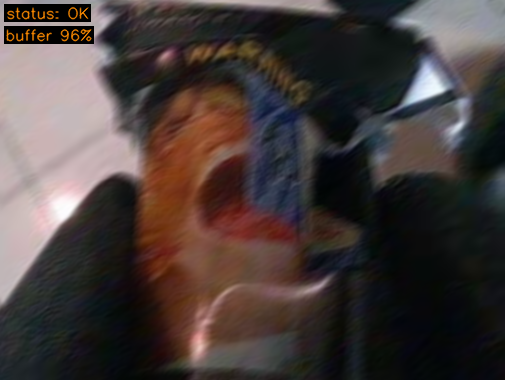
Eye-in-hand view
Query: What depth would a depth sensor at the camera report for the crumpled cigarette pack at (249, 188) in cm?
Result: 8.2
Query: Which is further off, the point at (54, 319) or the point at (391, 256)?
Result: point at (391, 256)
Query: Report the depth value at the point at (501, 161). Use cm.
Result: 56.4
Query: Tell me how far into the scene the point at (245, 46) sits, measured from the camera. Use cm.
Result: 9.4
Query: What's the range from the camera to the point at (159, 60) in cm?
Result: 9.5
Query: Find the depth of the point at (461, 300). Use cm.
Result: 7.3
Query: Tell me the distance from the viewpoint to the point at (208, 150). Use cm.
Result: 8.4
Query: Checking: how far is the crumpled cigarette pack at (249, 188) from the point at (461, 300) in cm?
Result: 2.8
